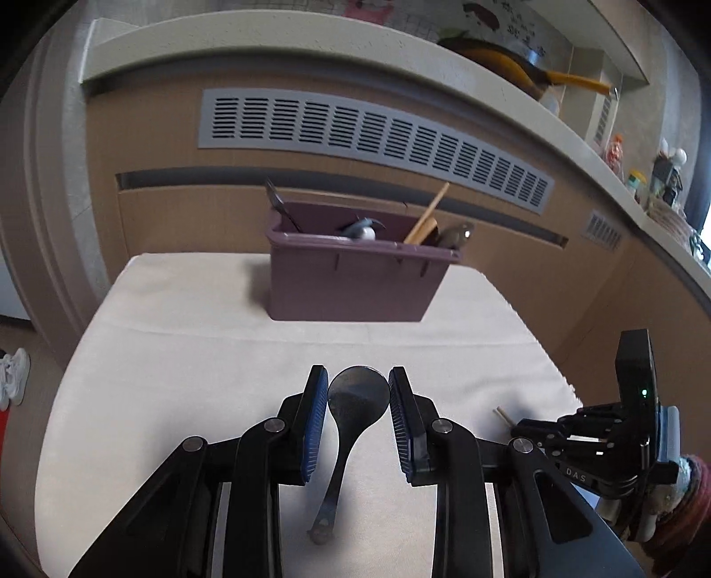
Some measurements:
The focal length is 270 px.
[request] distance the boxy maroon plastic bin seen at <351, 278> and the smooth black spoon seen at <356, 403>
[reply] 15.7 centimeters
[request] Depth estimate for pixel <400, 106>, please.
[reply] 28.1 centimeters
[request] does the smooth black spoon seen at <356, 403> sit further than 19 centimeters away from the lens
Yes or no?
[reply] no
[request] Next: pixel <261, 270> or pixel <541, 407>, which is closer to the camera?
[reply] pixel <541, 407>
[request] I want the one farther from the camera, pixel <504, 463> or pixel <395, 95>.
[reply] pixel <395, 95>
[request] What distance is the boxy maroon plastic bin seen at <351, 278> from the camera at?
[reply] 25.8 centimeters
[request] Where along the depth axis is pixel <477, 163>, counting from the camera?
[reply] 34.8 centimeters
